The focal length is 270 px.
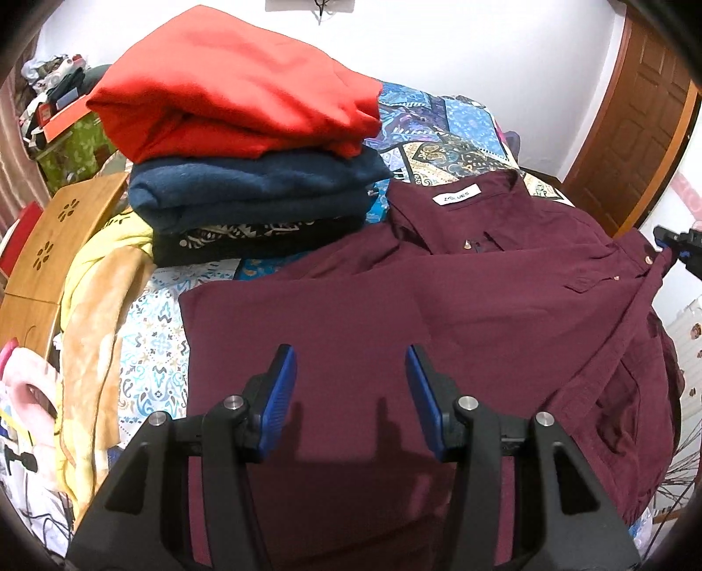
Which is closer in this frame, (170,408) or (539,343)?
(539,343)

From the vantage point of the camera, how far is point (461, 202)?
0.955 feet

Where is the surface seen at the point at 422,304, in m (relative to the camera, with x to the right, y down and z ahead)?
(0.059, 0.018, 0.217)

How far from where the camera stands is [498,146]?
23.75 inches

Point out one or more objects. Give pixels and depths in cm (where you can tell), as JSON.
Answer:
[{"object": "large maroon button shirt", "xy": [483, 299], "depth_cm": 21.3}, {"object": "yellow blanket", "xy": [97, 316]}]

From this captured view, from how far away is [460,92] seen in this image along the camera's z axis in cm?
116.5

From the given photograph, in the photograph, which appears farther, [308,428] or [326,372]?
[326,372]

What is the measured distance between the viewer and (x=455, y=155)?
0.32 meters

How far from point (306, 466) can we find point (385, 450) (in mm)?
50

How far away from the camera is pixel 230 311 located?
0.697ft

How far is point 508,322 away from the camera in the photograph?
0.618 ft

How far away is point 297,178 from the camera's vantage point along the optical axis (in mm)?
205

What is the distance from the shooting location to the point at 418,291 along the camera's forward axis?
0.23 metres

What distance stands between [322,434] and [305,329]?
0.09 m

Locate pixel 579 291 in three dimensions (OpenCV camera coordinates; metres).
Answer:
(0.221, 0.008, 0.191)

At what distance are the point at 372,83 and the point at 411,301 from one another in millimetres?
193

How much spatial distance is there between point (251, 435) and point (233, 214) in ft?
0.63

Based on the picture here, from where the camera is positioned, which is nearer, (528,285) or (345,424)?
(345,424)
